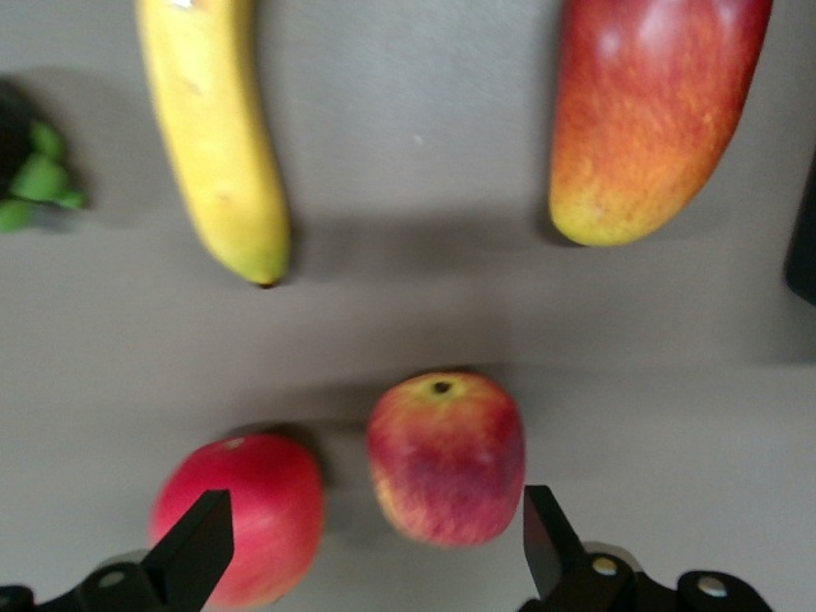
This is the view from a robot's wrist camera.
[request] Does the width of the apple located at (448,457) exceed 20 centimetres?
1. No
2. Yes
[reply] 1. No
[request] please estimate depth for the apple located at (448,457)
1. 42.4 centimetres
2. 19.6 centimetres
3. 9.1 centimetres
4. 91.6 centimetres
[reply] 2. 19.6 centimetres
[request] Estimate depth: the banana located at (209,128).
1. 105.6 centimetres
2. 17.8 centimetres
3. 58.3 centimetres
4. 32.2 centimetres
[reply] 2. 17.8 centimetres
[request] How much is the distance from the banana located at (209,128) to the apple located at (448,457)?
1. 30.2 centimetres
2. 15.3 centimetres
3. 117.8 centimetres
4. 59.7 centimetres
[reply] 2. 15.3 centimetres
